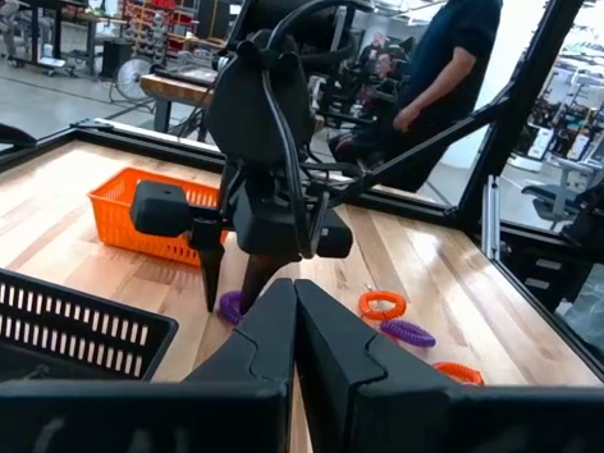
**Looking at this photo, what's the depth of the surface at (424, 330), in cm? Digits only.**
41.9

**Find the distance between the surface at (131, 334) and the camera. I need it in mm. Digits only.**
270

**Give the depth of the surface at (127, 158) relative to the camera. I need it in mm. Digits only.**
700

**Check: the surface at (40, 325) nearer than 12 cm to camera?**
no

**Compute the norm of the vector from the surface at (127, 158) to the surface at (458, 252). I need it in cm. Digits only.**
58.3

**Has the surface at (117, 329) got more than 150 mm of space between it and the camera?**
yes

